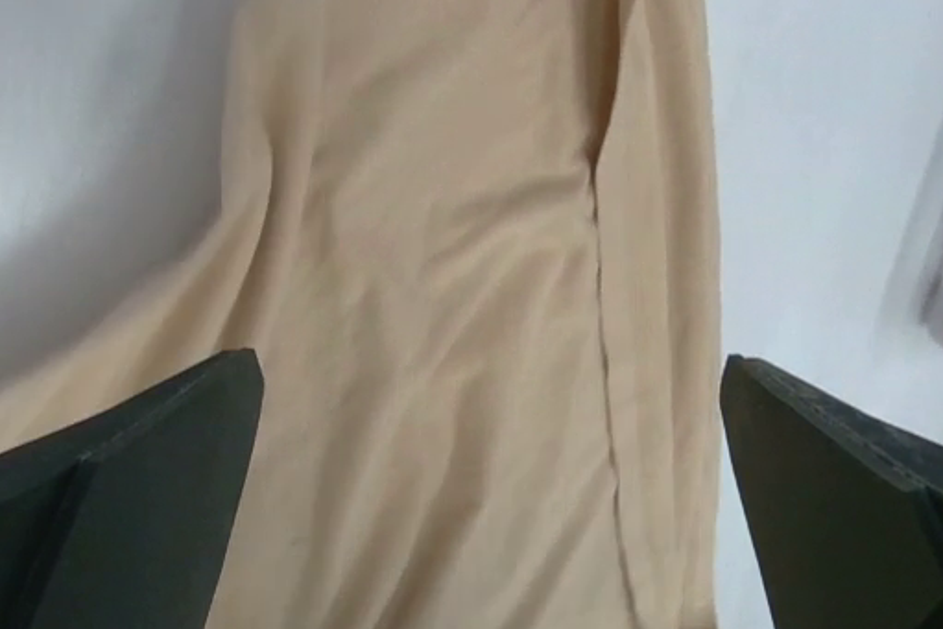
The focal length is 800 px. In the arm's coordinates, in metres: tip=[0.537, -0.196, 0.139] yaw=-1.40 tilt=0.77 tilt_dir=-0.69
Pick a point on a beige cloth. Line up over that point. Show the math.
Beige cloth: pixel (454, 257)
Spot straight below the gripper: (261, 204)
Offset right in the image ≈ 0.066 m
Offset up in the image ≈ -0.033 m
Image right, in the arm's axes = (cos(yaw), sin(yaw)) = (cos(-1.40), sin(-1.40)) = (0.170, -0.985)
Image up, in the arm's axes = (-sin(yaw), cos(yaw)) = (0.985, 0.170)
Move = offset right × image right + offset up × image up = 0.066 × (0.170, -0.985) + (-0.033) × (0.985, 0.170) = (-0.021, -0.071) m
Goal = tip + move = (0.537, -0.196) + (-0.021, -0.071) = (0.516, -0.267) m
Distance to move = √((-0.021)² + (-0.071)²) = 0.074 m
Lined up to begin with (within 0.02 m)? 0.074 ≥ 0.02, so no
